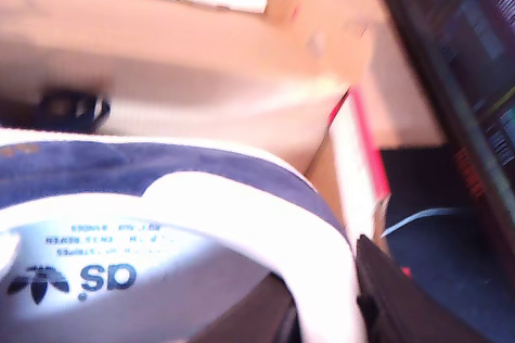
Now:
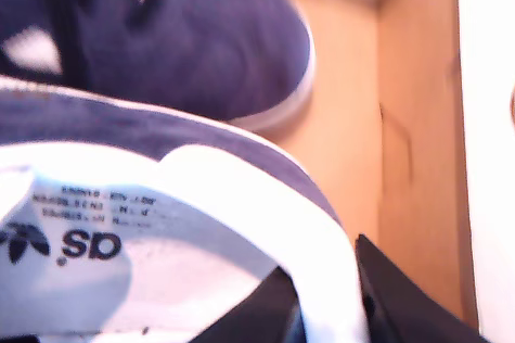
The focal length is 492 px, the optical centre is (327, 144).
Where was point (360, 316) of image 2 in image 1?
moved
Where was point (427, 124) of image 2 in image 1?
hidden
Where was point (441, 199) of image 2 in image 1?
hidden
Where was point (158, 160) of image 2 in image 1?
moved
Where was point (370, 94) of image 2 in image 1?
hidden
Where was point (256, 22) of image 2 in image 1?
hidden
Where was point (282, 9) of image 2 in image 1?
hidden
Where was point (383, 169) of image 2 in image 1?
hidden
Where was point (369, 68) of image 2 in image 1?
hidden
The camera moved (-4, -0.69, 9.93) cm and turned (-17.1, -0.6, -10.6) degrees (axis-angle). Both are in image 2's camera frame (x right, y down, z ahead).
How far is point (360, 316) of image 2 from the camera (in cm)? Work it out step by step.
In image 1: it moved, so can't triangulate
Depth ≈ 9.5 cm
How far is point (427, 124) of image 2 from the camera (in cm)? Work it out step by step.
In image 1: hidden, so can't triangulate
Depth ≈ 21.9 cm
